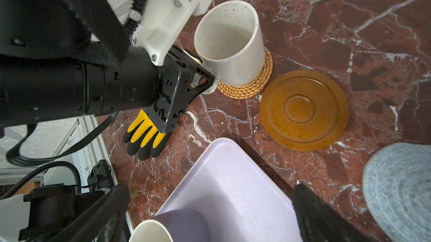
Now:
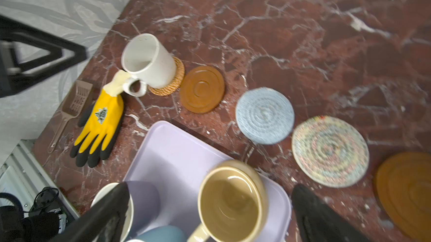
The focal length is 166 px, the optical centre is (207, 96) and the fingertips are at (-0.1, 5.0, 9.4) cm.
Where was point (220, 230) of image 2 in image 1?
out of view
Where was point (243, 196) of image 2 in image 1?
out of view
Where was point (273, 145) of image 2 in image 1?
out of view
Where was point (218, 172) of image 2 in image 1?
out of view
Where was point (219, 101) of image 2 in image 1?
[331, 141]
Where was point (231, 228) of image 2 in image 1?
out of view
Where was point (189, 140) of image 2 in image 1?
[265, 183]
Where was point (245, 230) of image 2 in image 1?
out of view
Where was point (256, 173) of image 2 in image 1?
out of view
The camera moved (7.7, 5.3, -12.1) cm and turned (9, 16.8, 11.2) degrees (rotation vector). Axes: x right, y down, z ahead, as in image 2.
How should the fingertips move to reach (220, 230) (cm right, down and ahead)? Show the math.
Same point in image 1: out of view, so can't triangulate
Depth by eye ≈ 22.4 cm
Right of the camera ≈ 1.8 cm
Down from the camera ≈ 17.1 cm
Offset = (right, down, depth) - fingertips = (1.8, 17.1, 22.4) - (-0.1, 5.0, 9.4) = (1.9, 12.1, 13.0) cm
If I closed now, would that point be between the fingertips? no
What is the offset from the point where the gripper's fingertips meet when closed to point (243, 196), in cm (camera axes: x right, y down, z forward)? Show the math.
Same point in image 1: out of view, so can't triangulate
Depth by eye ≈ 28.6 cm
Right of the camera ≈ 6.2 cm
Down from the camera ≈ 16.1 cm
Offset = (right, down, depth) - fingertips = (6.2, 16.1, 28.6) - (-0.1, 5.0, 9.4) = (6.3, 11.1, 19.2) cm
If I closed now, would that point be between the fingertips? no
